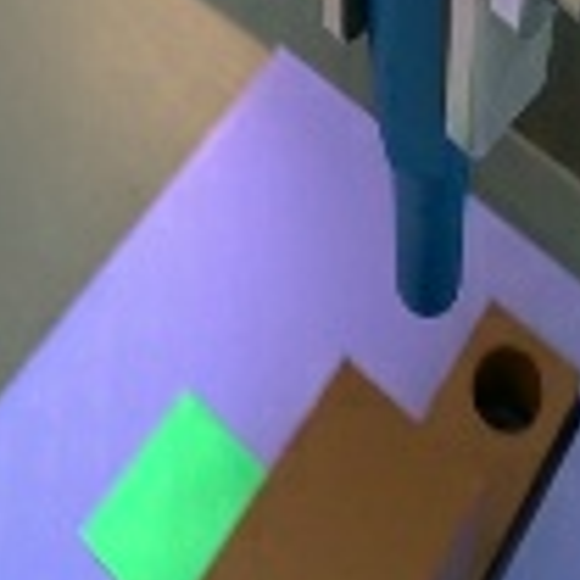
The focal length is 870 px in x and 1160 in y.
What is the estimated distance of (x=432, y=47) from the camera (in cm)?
13.3

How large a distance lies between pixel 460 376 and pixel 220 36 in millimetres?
181

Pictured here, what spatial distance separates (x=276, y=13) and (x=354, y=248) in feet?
0.446

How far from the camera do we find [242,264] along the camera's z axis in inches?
10.15

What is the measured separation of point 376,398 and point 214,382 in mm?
99

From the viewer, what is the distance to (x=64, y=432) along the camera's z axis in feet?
0.800

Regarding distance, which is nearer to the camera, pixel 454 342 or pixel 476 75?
pixel 476 75

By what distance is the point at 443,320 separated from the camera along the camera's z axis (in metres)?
0.244

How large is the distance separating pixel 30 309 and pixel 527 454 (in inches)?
7.35

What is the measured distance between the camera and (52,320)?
320mm

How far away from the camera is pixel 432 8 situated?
0.127m

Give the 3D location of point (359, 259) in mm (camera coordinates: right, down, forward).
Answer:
(21, -7, 254)

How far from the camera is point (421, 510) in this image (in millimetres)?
144

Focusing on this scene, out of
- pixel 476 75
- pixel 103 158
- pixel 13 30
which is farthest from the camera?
pixel 13 30

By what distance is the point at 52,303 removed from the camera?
0.323 metres

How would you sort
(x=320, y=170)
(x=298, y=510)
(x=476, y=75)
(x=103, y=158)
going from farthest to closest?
(x=103, y=158), (x=320, y=170), (x=298, y=510), (x=476, y=75)

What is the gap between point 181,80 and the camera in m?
0.356

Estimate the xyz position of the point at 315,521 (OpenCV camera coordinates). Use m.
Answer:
(0.004, 0.028, 0.145)

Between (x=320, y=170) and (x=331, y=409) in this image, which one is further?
(x=320, y=170)

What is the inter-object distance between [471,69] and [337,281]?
5.19 inches

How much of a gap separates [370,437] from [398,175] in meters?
0.039

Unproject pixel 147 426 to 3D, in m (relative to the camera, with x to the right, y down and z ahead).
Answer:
(-0.038, 0.027, 0.242)

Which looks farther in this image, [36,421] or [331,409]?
[36,421]
